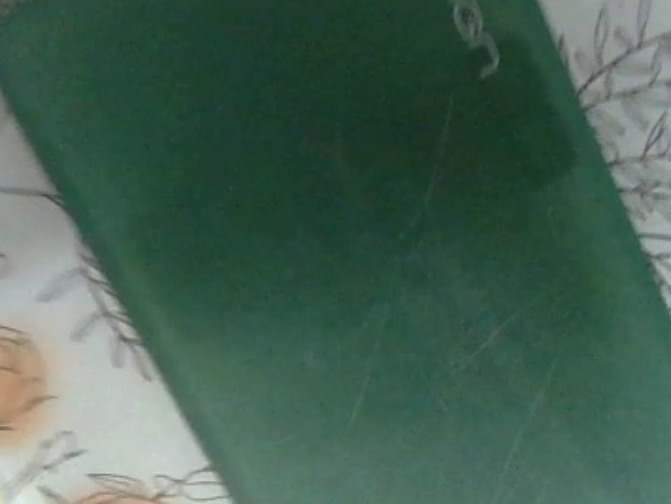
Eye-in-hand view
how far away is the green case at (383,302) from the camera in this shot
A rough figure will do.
0.13 m
